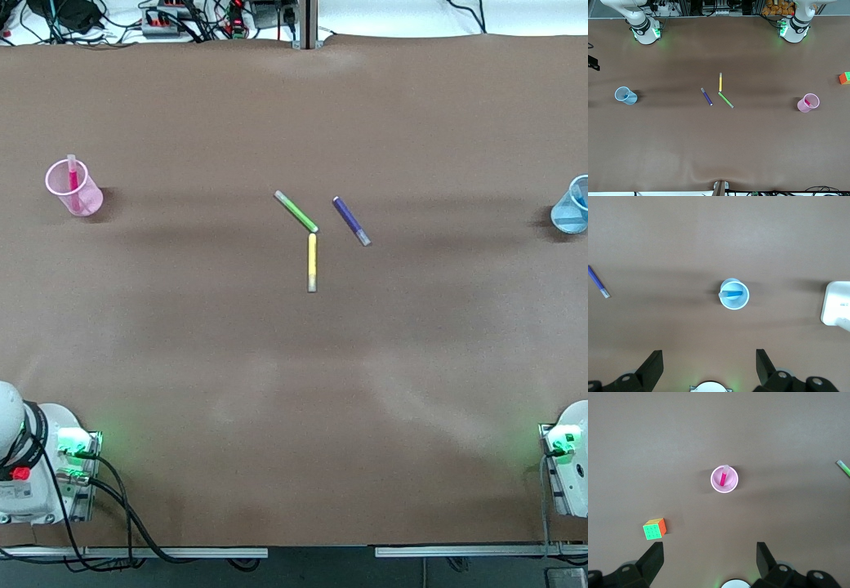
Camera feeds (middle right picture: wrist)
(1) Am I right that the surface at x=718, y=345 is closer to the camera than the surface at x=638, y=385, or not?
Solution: no
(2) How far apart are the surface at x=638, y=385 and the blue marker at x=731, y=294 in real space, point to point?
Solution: That's roughly 47.9 cm.
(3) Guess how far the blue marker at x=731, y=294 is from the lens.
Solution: Depth: 56.2 cm.
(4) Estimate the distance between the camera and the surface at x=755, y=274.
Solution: Roughly 55.9 cm from the viewpoint.
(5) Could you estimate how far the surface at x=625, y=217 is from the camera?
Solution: About 51.5 cm.
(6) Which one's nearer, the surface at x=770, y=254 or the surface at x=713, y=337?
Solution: The surface at x=770, y=254, I think.
